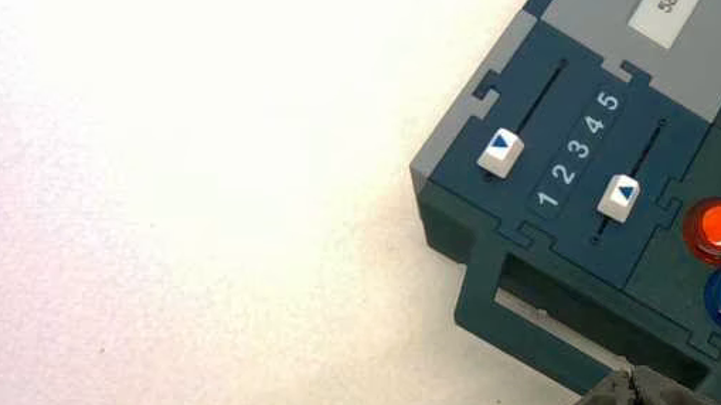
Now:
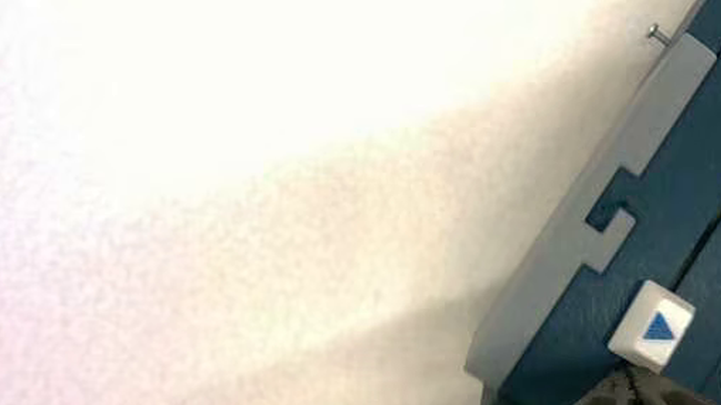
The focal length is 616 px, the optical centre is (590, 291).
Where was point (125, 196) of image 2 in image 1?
[198, 147]
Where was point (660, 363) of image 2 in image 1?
[509, 162]
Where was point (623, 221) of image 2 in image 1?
[493, 95]
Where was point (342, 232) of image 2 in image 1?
[335, 167]
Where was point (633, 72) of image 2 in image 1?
hidden
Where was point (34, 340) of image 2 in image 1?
[132, 235]
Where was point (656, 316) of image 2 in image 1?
[511, 133]
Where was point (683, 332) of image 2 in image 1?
[526, 142]
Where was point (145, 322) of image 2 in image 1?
[205, 223]
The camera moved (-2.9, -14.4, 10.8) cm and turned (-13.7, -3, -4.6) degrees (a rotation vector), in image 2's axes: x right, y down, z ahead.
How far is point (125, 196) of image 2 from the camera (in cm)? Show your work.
Match in image 1: (198, 147)
Lens distortion: small
Corrected for the turn = (198, 147) rotated by (13.7, 3, 4.6) degrees = (227, -46)
Parallax in y = -46 - 196 = -242 px
Pixels from centre = -46 - 291 = -337 px
Depth = (focal length * move down - pixels from centre * move ahead) / parallax = (616 * (-14.4) - (-337) * 10.8) / (-242) = (-8870.4 - (-3639.6)) / (-242) = -5230.8 / (-242) = 21.6 cm
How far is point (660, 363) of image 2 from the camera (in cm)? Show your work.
Match in image 1: (509, 162)
Lens distortion: small
Corrected for the turn = (509, 162) rotated by (13.7, 3, 4.6) degrees = (554, -7)
Parallax in y = -7 - 363 = -370 px
Pixels from centre = -7 - 291 = -298 px
Depth = (focal length * move down - pixels from centre * move ahead) / parallax = (616 * (-14.4) - (-298) * 10.8) / (-370) = (-8870.4 - (-3218.4)) / (-370) = -5652 / (-370) = 15.3 cm
